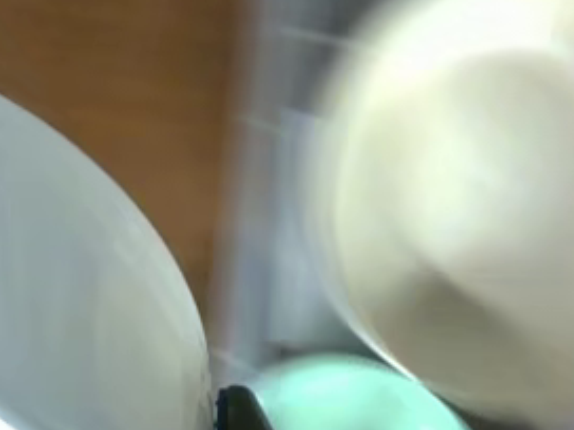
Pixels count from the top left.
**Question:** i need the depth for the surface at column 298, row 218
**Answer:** Around 37.5 centimeters.

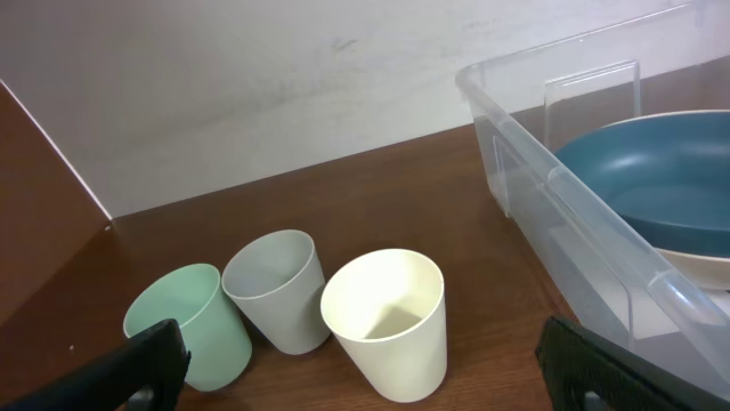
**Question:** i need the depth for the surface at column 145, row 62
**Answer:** Around 56.0 centimeters.

